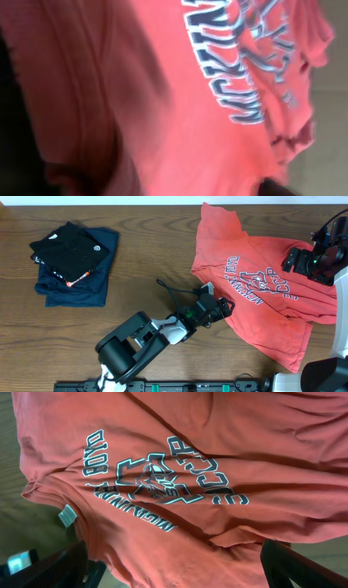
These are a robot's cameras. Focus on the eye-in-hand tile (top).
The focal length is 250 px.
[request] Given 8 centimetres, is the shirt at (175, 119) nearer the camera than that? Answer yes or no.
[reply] no
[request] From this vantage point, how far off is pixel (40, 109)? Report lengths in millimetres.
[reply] 79 millimetres
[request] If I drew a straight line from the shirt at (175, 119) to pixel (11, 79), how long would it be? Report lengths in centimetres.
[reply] 9.0 centimetres
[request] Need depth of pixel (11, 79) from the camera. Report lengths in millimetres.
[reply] 75 millimetres
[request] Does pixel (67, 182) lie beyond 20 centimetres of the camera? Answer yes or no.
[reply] no
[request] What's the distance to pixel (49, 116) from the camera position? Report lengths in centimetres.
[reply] 8.1 centimetres
